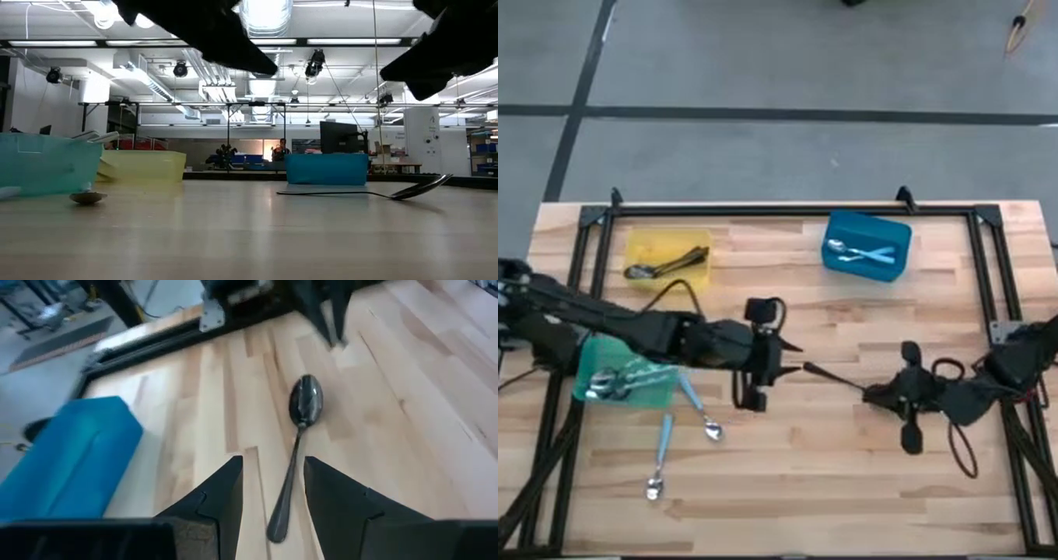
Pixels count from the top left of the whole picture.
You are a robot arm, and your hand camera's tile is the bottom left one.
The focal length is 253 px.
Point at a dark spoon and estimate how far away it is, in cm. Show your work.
Location: (295, 447)
Edges: (281, 542), (310, 375)
Size in the image = sqrt((310 - 281)^2 + (542 - 375)^2) = 169 px
Physical size: about 19.6 cm
Depth = focal length * physical size / size in the image = 253 * 19.6 / 169 = 29.3 cm
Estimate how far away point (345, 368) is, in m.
0.35
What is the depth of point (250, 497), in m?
0.28
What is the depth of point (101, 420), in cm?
41.2
